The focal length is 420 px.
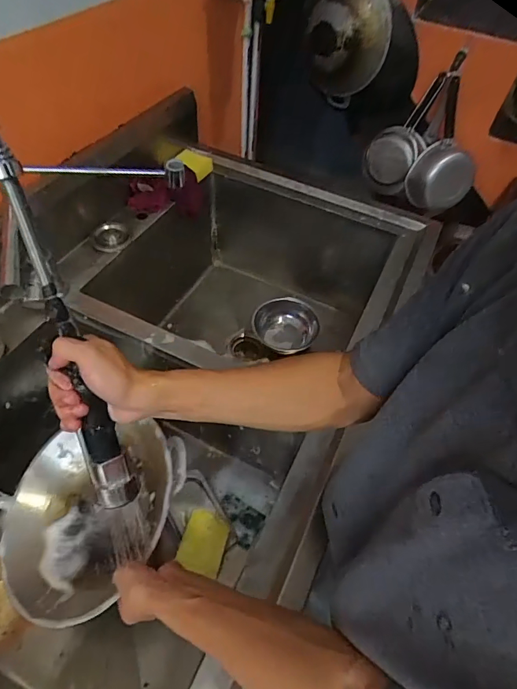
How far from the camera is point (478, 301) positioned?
0.977ft

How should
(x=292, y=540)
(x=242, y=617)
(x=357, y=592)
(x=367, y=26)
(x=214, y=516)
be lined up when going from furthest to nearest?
(x=367, y=26) > (x=214, y=516) > (x=292, y=540) > (x=242, y=617) > (x=357, y=592)

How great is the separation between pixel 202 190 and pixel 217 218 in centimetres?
10.4

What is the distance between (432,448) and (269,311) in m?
0.875

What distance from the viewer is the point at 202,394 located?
0.436 m

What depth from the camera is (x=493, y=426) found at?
0.826 feet

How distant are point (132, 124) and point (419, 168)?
77.4 cm

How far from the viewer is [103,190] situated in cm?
91.7

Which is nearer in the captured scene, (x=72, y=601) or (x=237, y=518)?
(x=72, y=601)

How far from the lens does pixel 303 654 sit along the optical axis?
0.364m

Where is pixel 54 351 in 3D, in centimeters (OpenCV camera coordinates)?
(-19.5, 0.6, 40.3)

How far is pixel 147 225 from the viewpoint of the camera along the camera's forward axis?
0.947 m

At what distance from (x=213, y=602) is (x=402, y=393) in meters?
0.288

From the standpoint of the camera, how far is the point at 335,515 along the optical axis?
477mm

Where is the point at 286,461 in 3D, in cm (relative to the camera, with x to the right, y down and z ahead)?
(6.0, 25.1, 90.4)

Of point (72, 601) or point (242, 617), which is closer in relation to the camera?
point (242, 617)

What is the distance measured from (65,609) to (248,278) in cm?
92.6

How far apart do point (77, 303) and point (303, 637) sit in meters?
0.649

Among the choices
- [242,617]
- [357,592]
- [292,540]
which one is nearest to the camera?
[357,592]

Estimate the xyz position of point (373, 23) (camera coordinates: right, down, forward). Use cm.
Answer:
(28.8, -80.1, 104.9)

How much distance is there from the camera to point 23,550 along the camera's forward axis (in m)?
0.640

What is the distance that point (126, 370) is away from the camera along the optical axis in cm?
41.3
